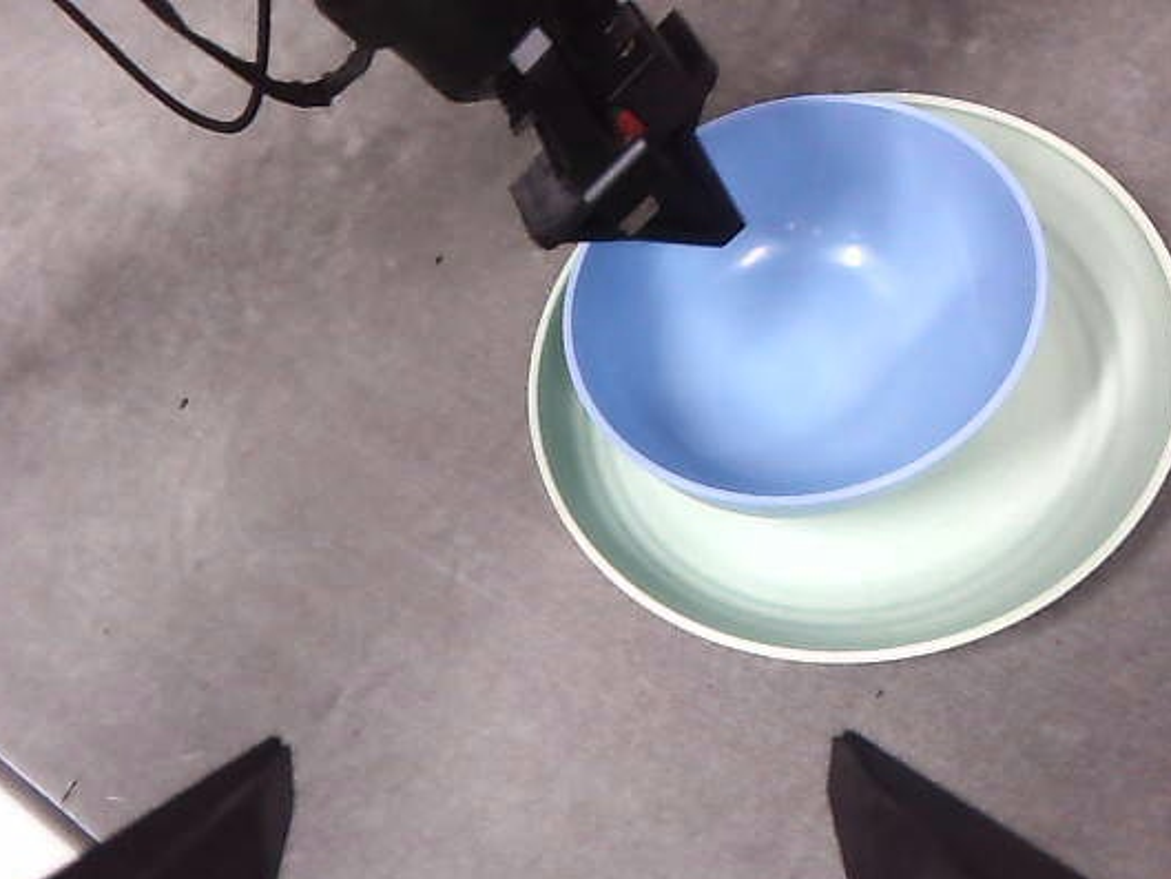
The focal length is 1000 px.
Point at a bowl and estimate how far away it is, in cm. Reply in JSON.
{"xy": [806, 311], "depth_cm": 35.4}
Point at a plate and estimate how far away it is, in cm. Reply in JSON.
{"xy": [899, 565], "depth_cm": 31.2}
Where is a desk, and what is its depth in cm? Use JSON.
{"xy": [277, 446], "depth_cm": 39.6}
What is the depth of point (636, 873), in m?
0.30
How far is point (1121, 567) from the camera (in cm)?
29.5
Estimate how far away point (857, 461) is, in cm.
32.8
